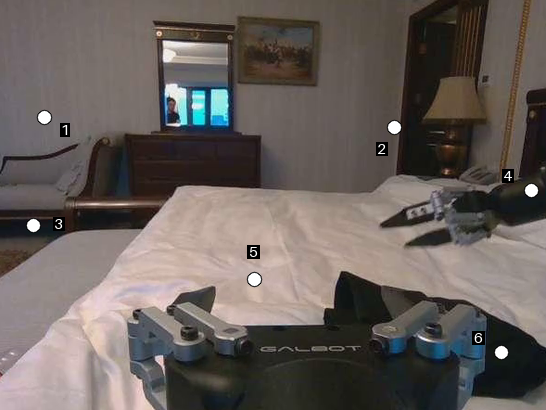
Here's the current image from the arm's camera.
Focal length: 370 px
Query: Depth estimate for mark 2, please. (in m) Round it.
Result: About 3.9 m
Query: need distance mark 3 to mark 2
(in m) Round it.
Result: About 3.6 m
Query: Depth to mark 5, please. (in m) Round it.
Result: About 0.7 m
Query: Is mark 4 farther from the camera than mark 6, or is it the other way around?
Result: Mark 6
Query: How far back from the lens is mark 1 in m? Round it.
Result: About 3.4 m
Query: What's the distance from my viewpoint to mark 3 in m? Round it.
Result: About 3.3 m
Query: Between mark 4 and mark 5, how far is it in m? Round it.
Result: About 0.5 m
